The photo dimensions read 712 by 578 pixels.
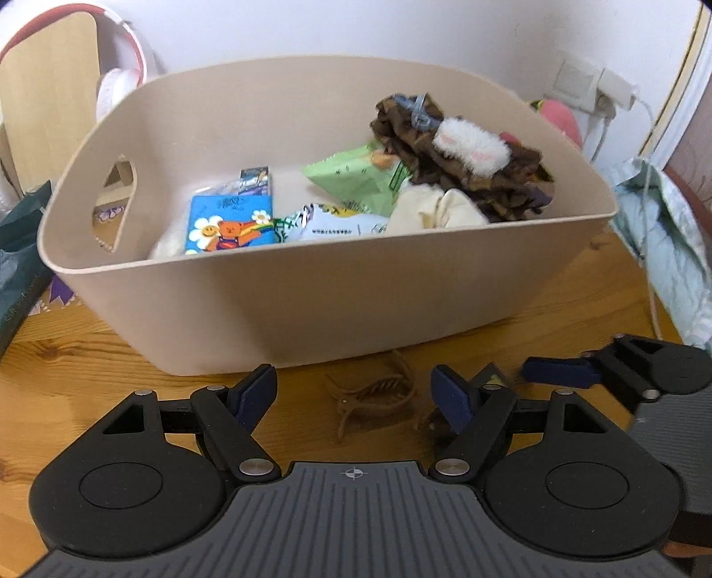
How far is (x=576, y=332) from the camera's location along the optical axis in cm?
24.8

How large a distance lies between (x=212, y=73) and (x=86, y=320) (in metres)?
0.22

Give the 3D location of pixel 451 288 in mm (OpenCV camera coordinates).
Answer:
(45, -6, 149)

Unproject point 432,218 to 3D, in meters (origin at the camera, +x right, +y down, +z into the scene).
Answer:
(0.041, -0.044, 0.169)

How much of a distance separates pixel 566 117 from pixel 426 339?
25.9cm

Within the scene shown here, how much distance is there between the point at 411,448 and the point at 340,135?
26.3 cm

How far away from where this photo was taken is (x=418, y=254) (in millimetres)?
117

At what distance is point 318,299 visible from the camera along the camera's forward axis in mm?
130

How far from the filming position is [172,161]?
0.771ft

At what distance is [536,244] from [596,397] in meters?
0.17

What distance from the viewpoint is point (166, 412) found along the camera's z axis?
8.3 cm

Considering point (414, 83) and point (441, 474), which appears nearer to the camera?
point (441, 474)

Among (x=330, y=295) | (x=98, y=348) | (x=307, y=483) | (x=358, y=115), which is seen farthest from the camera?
(x=358, y=115)

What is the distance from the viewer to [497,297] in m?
0.17

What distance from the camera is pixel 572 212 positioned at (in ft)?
0.59

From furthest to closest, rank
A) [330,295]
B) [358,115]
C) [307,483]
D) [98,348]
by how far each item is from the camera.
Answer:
[358,115] → [98,348] → [330,295] → [307,483]

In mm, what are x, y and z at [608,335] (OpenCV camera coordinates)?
(243, 33, 248)

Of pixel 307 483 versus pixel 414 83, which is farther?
pixel 414 83

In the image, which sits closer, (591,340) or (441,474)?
(441,474)

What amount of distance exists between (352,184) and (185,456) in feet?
0.74

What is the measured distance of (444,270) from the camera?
0.434 feet

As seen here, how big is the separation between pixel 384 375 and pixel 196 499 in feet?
0.53

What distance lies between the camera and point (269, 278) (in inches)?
4.36
